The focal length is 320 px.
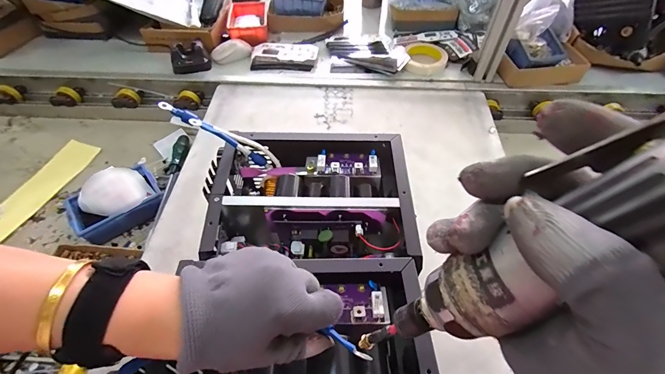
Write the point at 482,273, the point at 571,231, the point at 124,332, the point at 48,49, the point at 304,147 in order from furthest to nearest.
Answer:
the point at 48,49 > the point at 304,147 > the point at 124,332 > the point at 482,273 > the point at 571,231

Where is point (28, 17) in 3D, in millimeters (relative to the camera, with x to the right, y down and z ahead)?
(-727, -407, 767)

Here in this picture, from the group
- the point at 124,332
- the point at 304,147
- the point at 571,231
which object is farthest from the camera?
the point at 304,147

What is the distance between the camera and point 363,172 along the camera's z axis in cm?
41.9

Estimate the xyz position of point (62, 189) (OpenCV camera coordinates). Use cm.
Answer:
(-54.4, 0.4, 64.7)

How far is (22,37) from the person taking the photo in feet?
2.598

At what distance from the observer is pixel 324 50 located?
80.7 centimetres

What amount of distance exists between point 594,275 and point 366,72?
2.351 feet

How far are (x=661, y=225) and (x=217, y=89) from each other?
74.8cm

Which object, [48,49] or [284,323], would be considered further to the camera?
[48,49]

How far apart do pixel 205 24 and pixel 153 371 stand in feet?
2.707

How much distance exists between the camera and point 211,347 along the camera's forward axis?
0.195 metres

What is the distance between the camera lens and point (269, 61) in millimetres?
766

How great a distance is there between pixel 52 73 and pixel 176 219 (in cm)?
53.6

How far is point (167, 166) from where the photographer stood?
0.675 metres

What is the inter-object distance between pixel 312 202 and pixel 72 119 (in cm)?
72.9

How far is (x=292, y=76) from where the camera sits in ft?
2.417

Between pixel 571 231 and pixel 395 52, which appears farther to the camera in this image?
pixel 395 52

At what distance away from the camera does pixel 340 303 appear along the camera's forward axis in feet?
0.732

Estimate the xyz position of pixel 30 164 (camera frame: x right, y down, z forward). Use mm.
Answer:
(-648, -48, 688)

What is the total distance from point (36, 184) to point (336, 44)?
72.4 centimetres

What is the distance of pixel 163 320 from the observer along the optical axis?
0.628 ft

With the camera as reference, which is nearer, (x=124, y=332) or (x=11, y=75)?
(x=124, y=332)
